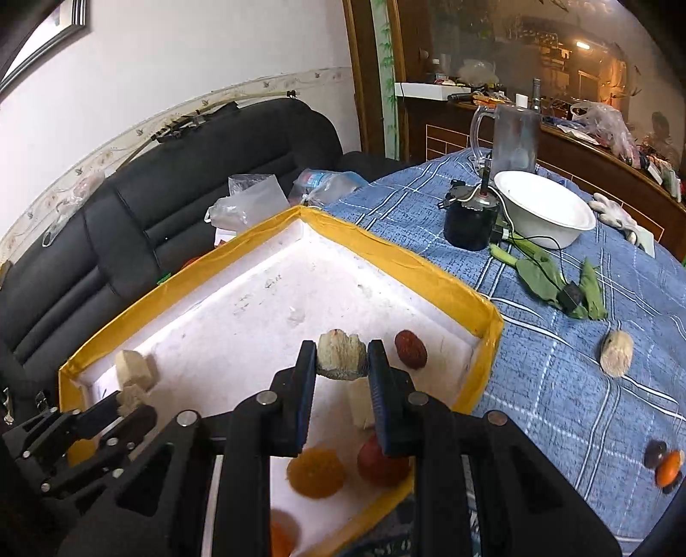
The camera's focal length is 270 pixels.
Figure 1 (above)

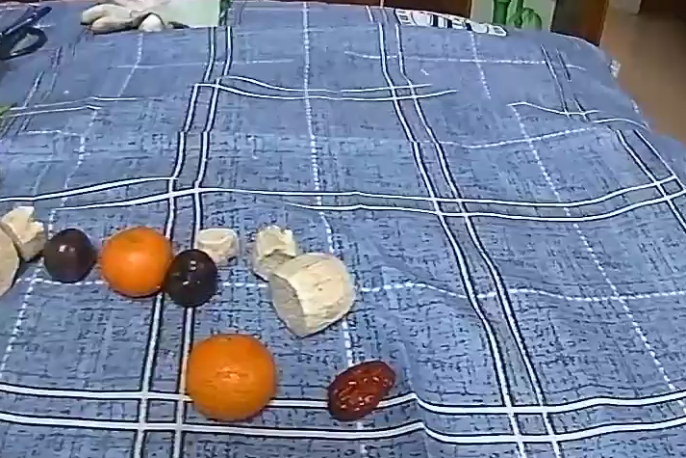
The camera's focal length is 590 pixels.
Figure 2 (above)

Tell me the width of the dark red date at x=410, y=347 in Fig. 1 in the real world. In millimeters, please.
20
